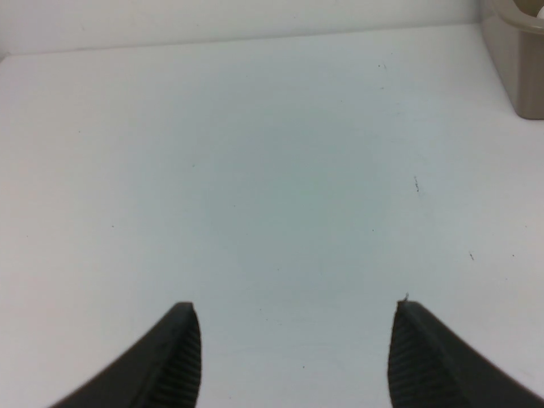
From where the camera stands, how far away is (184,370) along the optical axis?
10.2 centimetres

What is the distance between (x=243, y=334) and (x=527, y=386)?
0.143 metres

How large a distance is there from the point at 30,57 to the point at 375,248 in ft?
1.471

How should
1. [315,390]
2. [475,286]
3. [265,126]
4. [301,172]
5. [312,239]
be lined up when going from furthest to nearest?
[265,126]
[301,172]
[312,239]
[475,286]
[315,390]

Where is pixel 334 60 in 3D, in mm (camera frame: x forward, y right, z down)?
(511, 62, -143)

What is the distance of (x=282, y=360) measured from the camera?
26.2cm

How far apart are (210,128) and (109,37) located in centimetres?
21.1

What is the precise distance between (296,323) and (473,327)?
0.094 metres

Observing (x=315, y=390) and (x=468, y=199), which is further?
(x=468, y=199)

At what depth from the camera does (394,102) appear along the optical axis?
17.47 inches

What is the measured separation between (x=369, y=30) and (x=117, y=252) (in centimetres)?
37.6

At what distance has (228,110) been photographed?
1.489ft

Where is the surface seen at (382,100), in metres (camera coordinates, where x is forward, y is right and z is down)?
(0.449, 0.097, -0.091)

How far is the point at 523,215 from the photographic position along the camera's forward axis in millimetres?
326

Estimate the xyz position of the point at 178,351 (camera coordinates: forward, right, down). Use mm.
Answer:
(96, -18, 28)

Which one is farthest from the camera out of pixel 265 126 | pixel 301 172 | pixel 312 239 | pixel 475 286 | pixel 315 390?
pixel 265 126

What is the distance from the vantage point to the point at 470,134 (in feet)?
1.306

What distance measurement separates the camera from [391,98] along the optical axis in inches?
17.62

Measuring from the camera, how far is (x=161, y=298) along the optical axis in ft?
0.983

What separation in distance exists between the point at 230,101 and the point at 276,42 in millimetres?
123

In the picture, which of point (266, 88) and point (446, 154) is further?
point (266, 88)

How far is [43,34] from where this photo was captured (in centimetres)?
55.5

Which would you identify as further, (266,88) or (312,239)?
(266,88)
